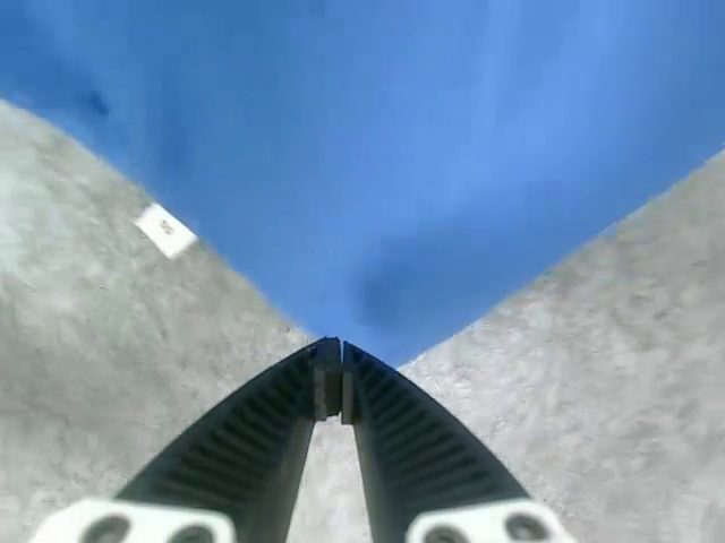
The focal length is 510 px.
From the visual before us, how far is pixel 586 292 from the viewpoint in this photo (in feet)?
0.53

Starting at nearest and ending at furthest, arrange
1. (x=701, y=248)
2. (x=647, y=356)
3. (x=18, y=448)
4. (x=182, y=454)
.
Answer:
1. (x=182, y=454)
2. (x=701, y=248)
3. (x=647, y=356)
4. (x=18, y=448)

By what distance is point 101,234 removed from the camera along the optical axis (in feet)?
0.51

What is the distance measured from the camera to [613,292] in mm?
160

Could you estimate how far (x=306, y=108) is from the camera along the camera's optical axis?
12.9cm

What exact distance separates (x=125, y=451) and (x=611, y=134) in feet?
0.66

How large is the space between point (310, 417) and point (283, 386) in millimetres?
10

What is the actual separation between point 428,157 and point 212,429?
0.08 metres

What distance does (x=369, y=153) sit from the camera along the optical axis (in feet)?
0.44

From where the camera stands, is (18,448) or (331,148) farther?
(18,448)

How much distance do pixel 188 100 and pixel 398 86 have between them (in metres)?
0.05

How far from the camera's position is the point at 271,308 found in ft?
0.55

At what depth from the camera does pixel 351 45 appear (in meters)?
0.12

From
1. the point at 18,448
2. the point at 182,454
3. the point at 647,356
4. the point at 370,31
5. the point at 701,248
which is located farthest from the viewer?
the point at 18,448

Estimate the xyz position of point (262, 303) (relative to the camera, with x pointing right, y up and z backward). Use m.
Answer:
(-0.036, -0.010, -0.166)

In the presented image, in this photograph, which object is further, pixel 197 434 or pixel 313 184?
pixel 313 184

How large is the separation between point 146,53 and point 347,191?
58mm

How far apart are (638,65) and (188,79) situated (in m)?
0.11

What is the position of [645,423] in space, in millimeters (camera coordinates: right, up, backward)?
(98, -55, -186)

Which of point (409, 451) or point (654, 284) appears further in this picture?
point (654, 284)

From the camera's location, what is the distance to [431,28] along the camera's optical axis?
0.12 meters

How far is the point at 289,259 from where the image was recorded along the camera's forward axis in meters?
0.15

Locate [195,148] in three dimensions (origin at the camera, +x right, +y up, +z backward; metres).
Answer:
(-0.046, 0.032, -0.133)
